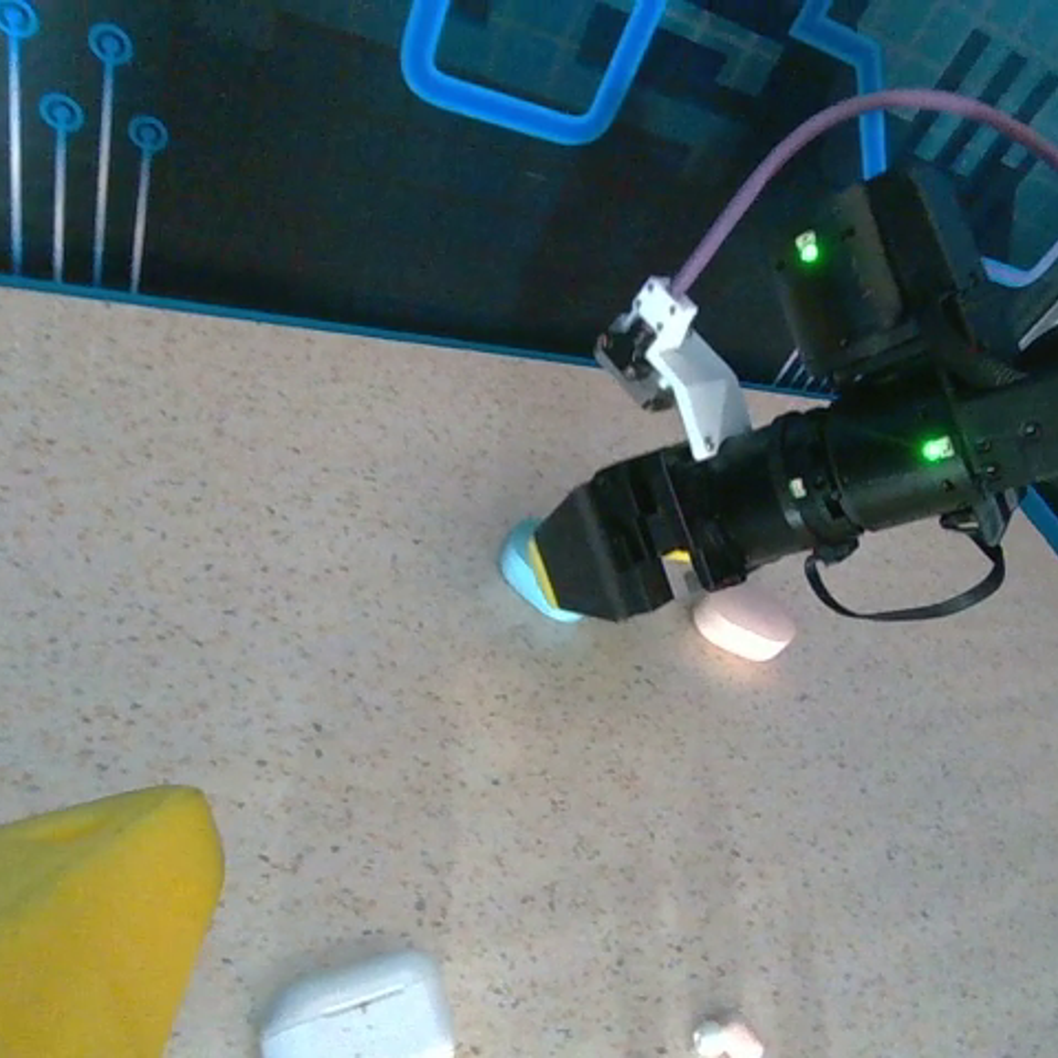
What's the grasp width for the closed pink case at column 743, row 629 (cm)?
The closed pink case at column 743, row 629: about 3.7 centimeters.

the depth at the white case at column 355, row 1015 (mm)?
It's roughly 276 millimeters from the lens.

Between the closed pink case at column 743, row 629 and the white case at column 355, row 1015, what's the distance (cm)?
My estimate is 27.7 centimeters.

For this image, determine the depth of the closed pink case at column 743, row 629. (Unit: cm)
About 48.4 centimeters from the camera.

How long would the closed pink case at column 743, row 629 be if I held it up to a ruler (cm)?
I'd say 5.9 centimeters.

